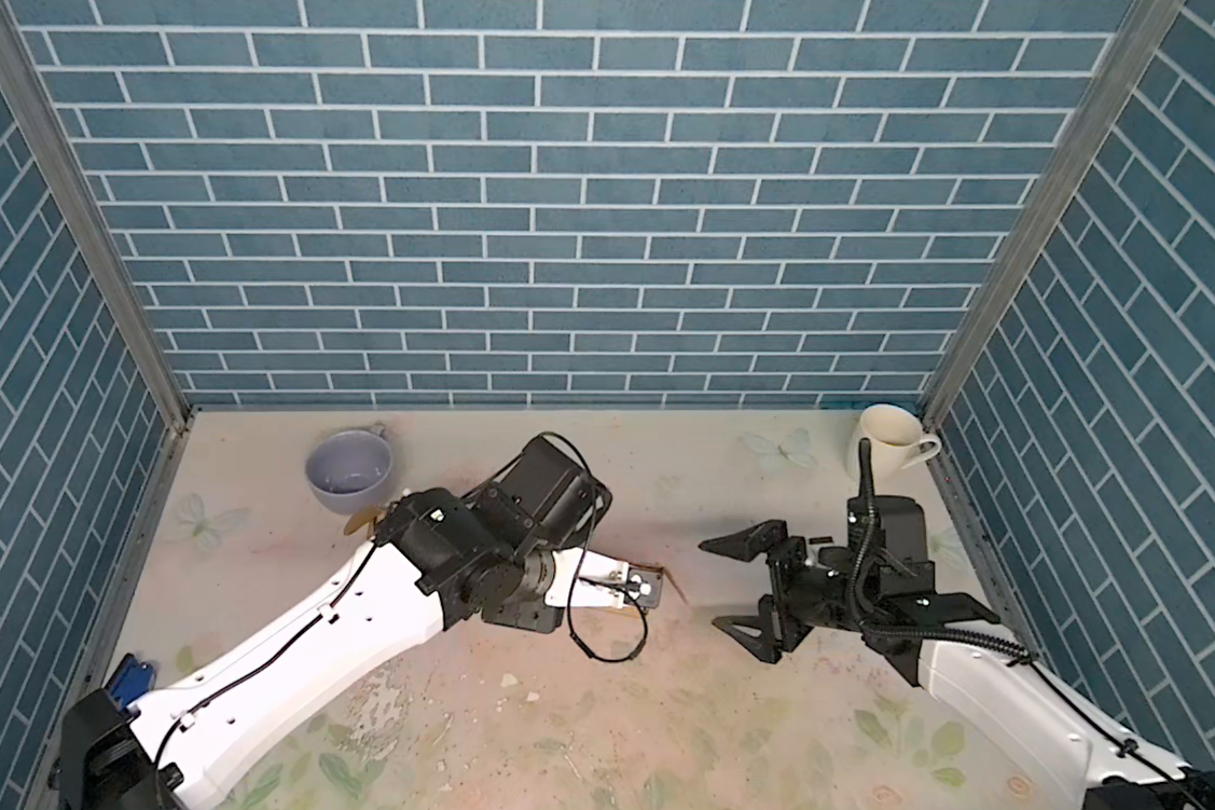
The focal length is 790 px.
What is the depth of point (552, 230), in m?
1.03
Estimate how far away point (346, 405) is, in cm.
128.2
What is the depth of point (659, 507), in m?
1.14
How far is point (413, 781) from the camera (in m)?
0.87
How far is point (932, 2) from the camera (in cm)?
83.5
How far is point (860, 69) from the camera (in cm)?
88.7
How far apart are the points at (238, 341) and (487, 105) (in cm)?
51.5
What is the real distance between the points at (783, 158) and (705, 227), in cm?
12.3
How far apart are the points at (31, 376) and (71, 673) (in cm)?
37.1
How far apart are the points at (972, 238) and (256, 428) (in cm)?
106.0
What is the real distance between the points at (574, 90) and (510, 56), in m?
0.08
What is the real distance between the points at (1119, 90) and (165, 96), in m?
1.07
